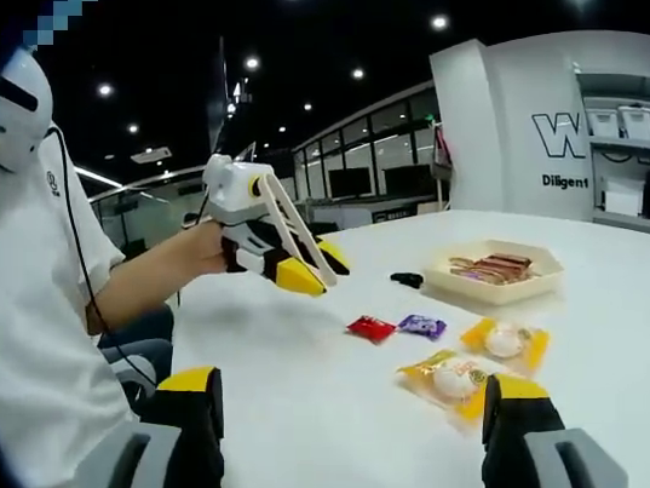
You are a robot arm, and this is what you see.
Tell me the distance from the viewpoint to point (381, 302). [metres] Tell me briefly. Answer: Maybe 0.30 m.
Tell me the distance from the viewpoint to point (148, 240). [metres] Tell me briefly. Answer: Maybe 4.49 m.
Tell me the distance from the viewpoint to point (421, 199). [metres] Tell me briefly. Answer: Maybe 2.55 m.
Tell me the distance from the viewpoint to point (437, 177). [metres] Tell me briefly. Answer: Maybe 2.44 m.
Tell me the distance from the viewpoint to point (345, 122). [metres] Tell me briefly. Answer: Maybe 4.60 m.
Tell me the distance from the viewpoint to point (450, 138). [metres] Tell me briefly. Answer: Maybe 2.32 m.
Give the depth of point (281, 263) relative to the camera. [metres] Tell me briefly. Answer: 0.24 m or so.
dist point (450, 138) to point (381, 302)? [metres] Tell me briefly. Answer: Somewhere around 2.66 m.
